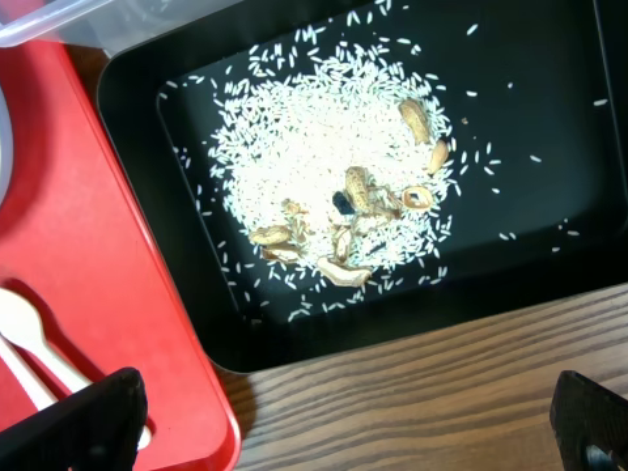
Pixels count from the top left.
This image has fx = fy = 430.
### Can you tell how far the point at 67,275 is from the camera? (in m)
0.303 metres.

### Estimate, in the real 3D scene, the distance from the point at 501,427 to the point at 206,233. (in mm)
236 millimetres.

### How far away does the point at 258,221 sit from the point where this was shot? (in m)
0.267 metres.

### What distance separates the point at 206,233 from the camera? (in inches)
10.9 inches.

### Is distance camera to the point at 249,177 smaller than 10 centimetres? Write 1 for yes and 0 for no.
0

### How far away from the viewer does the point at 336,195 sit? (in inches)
9.7 inches.

